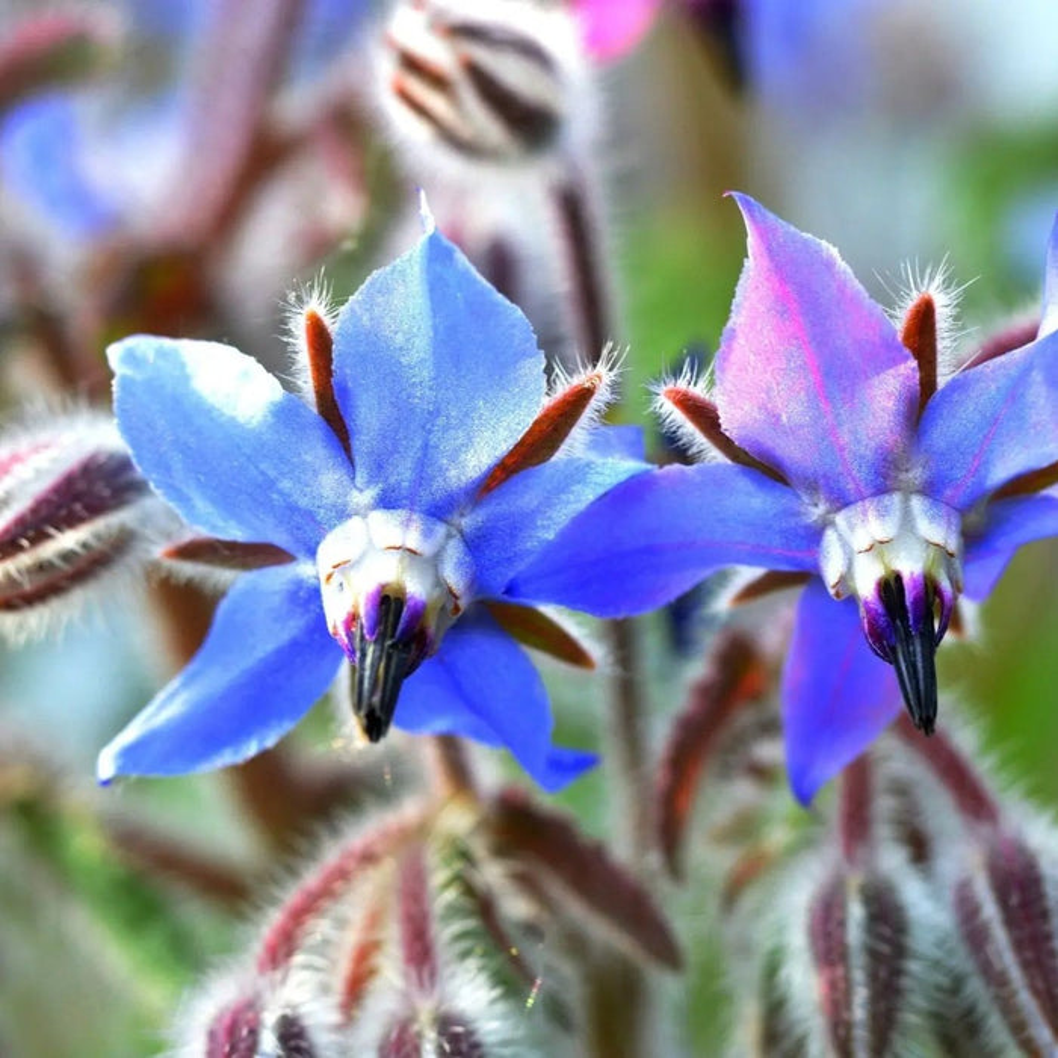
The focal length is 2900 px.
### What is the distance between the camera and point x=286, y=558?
0.140 m

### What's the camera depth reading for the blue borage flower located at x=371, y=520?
0.135 m

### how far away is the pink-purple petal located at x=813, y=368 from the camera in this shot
0.129 m

